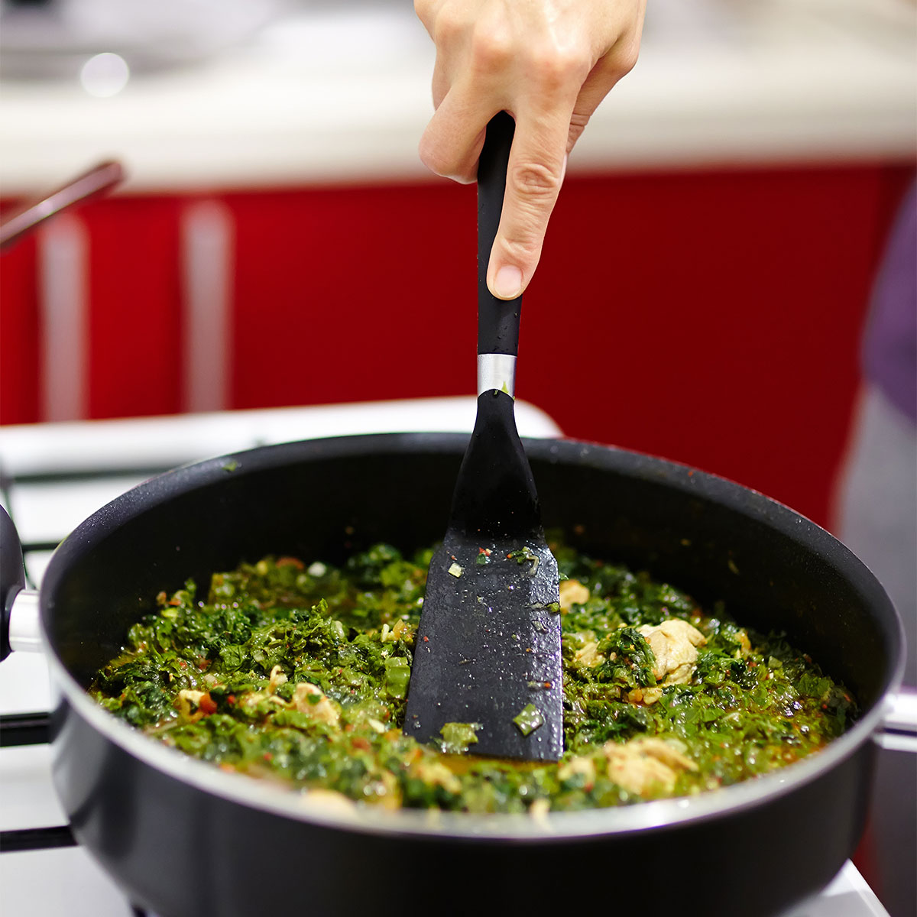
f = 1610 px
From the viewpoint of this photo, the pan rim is 431 mm away.
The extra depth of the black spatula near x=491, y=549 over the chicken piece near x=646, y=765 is 91 mm.
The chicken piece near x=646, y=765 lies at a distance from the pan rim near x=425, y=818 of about 103 mm.
